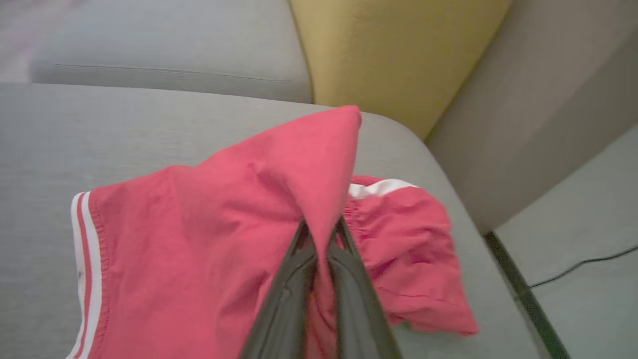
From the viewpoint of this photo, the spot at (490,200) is 57.3 centimeters away.
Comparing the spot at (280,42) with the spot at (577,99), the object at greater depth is the spot at (280,42).
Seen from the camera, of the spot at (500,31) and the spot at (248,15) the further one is the spot at (248,15).
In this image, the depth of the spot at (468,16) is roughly 41.4 centimeters.
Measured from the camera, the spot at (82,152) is 25.3 centimeters away.
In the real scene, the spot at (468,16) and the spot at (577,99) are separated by 22.2 centimeters, point to point.
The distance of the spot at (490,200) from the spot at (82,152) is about 73.3 centimeters.
